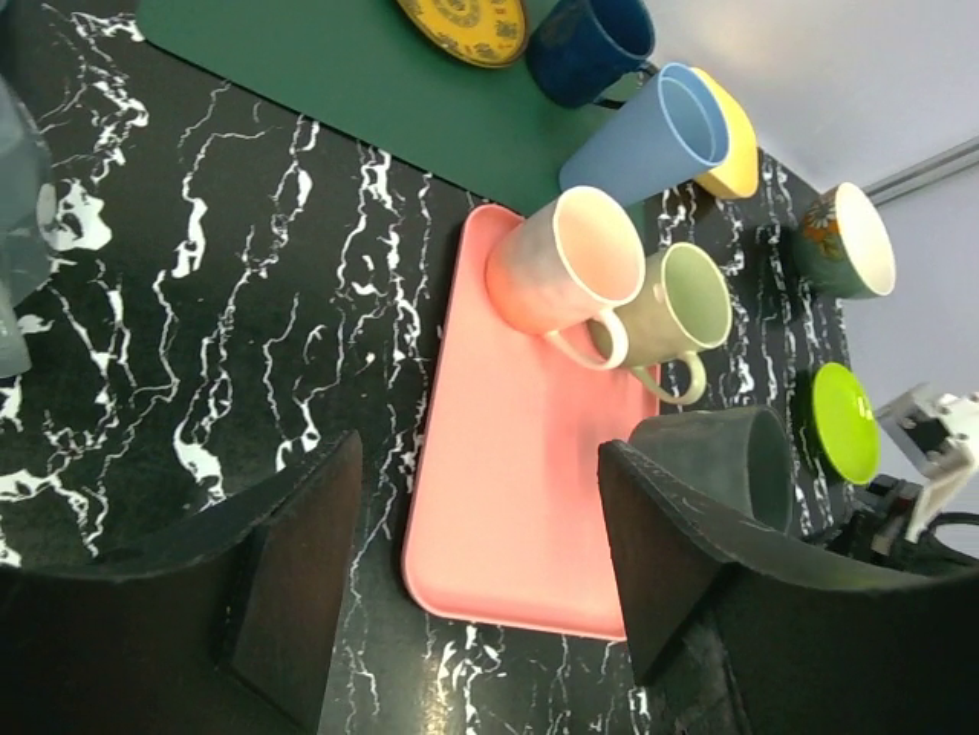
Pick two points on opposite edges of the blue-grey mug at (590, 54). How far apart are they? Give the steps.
Actual size ≈ 11.1 cm
Opposite edges: (526, 54), (649, 54)
Size in the image = 649 − 526 = 123 px
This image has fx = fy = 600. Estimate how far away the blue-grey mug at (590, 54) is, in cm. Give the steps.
Distance from the camera = focal length × actual size ÷ size in the image = 600 × 11.1 ÷ 123 = 54.1 cm
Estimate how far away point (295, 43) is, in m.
0.413
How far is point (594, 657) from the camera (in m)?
0.439
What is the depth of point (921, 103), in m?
0.747
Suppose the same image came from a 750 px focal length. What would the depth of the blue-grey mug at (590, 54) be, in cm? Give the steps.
Distance from the camera = focal length × actual size ÷ size in the image = 750 × 11.1 ÷ 123 = 67.7 cm
